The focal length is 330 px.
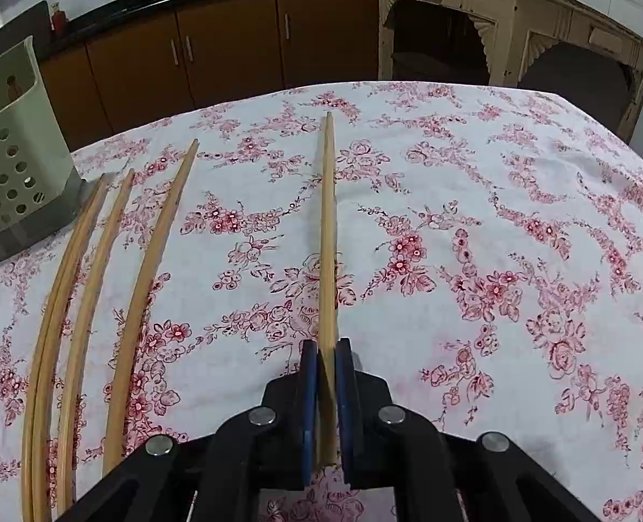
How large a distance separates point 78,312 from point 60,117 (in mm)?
1422

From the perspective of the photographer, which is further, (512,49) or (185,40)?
(185,40)

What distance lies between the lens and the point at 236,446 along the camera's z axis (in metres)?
0.067

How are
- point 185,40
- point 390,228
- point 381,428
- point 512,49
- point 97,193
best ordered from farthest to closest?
point 185,40
point 512,49
point 97,193
point 390,228
point 381,428

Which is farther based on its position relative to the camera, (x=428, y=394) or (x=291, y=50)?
(x=291, y=50)

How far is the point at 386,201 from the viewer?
194 millimetres

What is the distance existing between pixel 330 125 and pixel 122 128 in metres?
1.308

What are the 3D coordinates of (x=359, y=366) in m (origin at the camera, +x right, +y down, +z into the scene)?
(0.015, 0.041, 0.127)

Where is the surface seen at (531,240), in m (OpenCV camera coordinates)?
(0.124, -0.013, 0.170)

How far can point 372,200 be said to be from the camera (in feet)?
0.638

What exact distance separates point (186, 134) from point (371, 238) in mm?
206

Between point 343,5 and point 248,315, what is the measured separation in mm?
1362

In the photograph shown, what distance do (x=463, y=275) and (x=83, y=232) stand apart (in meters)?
0.233

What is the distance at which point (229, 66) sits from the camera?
112.0 cm

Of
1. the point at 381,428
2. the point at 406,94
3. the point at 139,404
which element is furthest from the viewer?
the point at 406,94

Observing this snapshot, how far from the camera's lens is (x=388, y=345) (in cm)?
13.2

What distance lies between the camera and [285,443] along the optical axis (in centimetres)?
7.2

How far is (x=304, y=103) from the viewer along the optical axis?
0.297 m

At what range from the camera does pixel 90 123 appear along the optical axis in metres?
1.066

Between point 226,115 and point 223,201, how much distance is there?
0.453 feet

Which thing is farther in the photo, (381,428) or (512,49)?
(512,49)

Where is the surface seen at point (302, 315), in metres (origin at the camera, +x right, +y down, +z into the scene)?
(-0.008, 0.024, 0.144)

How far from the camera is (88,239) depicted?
0.606 feet
